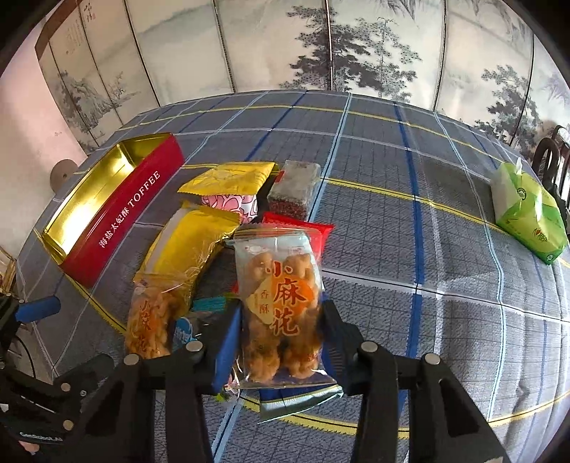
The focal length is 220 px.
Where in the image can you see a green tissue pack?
(527,217)

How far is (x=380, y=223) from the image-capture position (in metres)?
0.188

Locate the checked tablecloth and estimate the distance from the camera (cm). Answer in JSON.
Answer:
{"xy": [428, 285], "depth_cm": 14.7}

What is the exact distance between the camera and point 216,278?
17.4 centimetres

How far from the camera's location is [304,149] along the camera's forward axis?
0.268 m

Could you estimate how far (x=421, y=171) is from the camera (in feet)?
0.744

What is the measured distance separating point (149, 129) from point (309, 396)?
62.3 cm

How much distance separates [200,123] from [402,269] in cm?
43.7

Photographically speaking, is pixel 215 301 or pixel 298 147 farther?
pixel 298 147

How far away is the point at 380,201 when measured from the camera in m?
0.204

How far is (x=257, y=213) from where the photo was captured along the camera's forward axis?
200mm

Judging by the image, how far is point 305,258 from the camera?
0.406 feet

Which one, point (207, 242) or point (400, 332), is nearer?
point (400, 332)

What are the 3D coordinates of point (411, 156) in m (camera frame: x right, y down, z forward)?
(0.181, -0.124, 0.245)

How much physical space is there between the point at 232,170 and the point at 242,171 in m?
0.011

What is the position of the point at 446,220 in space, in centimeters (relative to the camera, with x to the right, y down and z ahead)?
(17.5, -2.7, 18.2)

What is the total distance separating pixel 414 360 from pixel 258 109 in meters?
0.459

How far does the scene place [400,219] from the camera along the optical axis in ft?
0.616

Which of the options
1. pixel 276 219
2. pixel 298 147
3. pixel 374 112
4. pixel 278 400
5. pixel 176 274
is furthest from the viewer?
pixel 374 112
